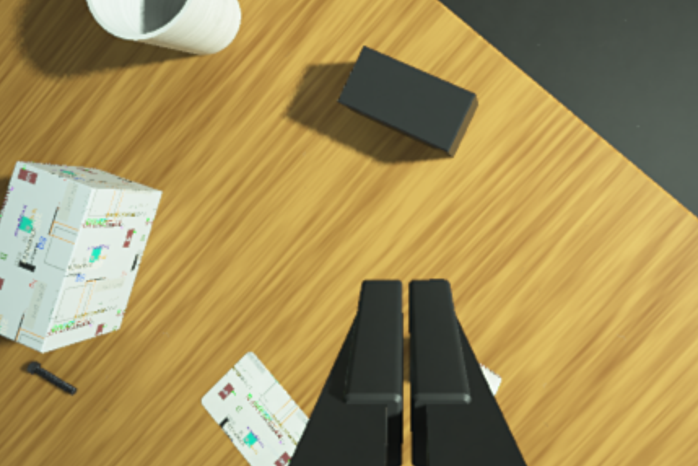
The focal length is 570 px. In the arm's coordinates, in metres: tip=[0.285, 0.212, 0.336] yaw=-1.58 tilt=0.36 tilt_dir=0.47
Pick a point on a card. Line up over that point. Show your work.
Card: at (257, 417)
Spot straight below the gripper: (479, 232)
Error right in the image ≈ -0.159 m
Error up in the image ≈ -0.132 m
Image right, in the arm's axes = (cos(yaw), sin(yaw)) = (cos(-1.58), sin(-1.58)) = (-0.009, -1.000)
Image up, in the arm's axes = (-sin(yaw), cos(yaw)) = (1.000, -0.009)
Move = error right × image right + error up × image up = -0.159 × (-0.009, -1.000) + (-0.132) × (1.000, -0.009) = (-0.131, 0.160) m
Target = tip + move = (0.285, 0.212) + (-0.131, 0.160) = (0.154, 0.372) m
Distance to move = √((-0.131)² + 0.160²) = 0.207 m
Lined up to begin with (within 0.02 m)? 0.207 ≥ 0.02, so no
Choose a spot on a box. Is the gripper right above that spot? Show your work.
Box: at (62, 254)
Spot straight below the gripper: (479, 232)
Error right in the image ≈ -0.260 m
Error up in the image ≈ -0.012 m
Image right, in the arm's axes = (cos(yaw), sin(yaw)) = (cos(-1.58), sin(-1.58)) = (-0.009, -1.000)
Image up, in the arm's axes = (-sin(yaw), cos(yaw)) = (1.000, -0.009)
Move = error right × image right + error up × image up = -0.260 × (-0.009, -1.000) + (-0.012) × (1.000, -0.009) = (-0.010, 0.260) m
Target = tip + move = (0.285, 0.212) + (-0.010, 0.260) = (0.275, 0.472) m
Distance to move = √((-0.010)² + 0.260²) = 0.260 m
Lined up (within 0.02 m)? 0.260 ≥ 0.02, so no
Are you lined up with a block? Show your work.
Block: at (409, 101)
Spot straight below the gripper: (479, 232)
Error right in the image ≈ -0.042 m
Error up in the image ≈ 0.084 m
Image right, in the arm's axes = (cos(yaw), sin(yaw)) = (cos(-1.58), sin(-1.58)) = (-0.009, -1.000)
Image up, in the arm's axes = (-sin(yaw), cos(yaw)) = (1.000, -0.009)
Move = error right × image right + error up × image up = -0.042 × (-0.009, -1.000) + 0.084 × (1.000, -0.009) = (0.084, 0.041) m
Target = tip + move = (0.285, 0.212) + (0.084, 0.041) = (0.369, 0.253) m
Distance to move = √(0.084² + 0.041²) = 0.093 m
Lined up (within 0.02 m)? 0.093 ≥ 0.02, so no
